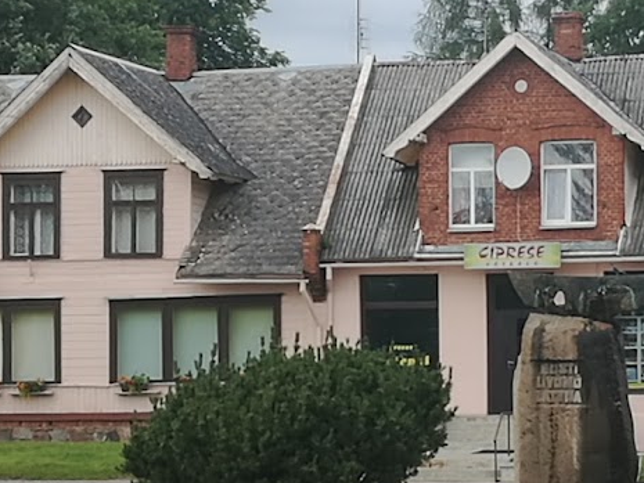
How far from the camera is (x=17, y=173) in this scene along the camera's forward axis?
47668 millimetres

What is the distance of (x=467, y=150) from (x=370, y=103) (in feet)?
17.3

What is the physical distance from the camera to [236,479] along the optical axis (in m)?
28.2

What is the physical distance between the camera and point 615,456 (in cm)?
3031

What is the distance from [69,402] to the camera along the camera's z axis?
155 ft

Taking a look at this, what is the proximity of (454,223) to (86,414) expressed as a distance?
875 centimetres

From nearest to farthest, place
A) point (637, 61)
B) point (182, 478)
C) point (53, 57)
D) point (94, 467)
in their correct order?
point (182, 478), point (94, 467), point (637, 61), point (53, 57)

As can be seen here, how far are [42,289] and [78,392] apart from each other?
229cm

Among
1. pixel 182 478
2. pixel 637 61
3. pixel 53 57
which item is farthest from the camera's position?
pixel 53 57

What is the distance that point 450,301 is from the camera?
4525cm

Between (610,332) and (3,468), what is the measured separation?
49.9ft

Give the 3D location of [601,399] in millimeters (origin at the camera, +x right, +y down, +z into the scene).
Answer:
(3733, 2105, 30046)

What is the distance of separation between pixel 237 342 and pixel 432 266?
4643 mm

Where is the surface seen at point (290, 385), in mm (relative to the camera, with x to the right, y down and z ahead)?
(-410, 1850, 29016)

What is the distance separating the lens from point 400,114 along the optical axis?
49427mm

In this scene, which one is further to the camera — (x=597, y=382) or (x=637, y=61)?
(x=637, y=61)

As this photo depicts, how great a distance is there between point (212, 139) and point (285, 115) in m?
1.99

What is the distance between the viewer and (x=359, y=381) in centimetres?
2926

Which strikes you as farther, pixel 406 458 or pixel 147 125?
pixel 147 125

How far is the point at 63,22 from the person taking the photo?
59.8 meters

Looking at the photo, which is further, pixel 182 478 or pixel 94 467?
pixel 94 467

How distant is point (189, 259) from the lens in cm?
4651

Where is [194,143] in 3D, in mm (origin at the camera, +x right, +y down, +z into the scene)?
(-2646, -2040, 47193)
